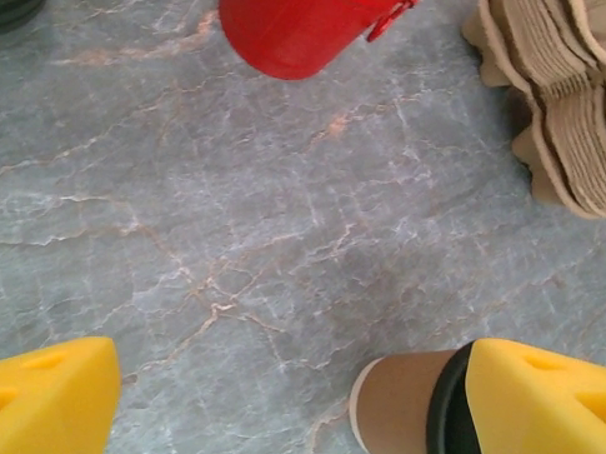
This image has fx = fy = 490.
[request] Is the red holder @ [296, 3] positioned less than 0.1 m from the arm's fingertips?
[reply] No.
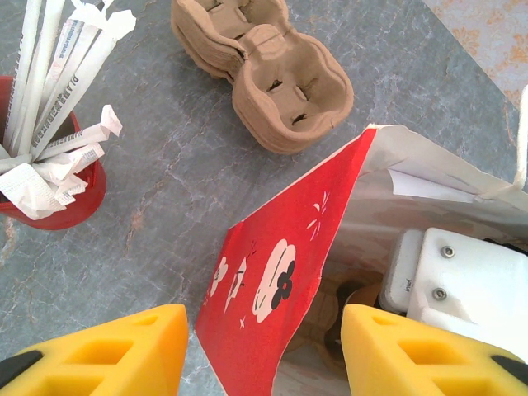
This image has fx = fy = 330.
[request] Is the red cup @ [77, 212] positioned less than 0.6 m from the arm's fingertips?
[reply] Yes.
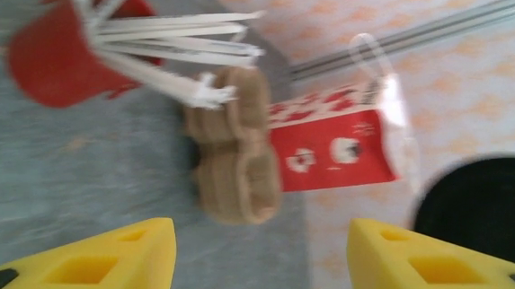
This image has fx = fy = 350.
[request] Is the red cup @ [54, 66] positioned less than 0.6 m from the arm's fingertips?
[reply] Yes.
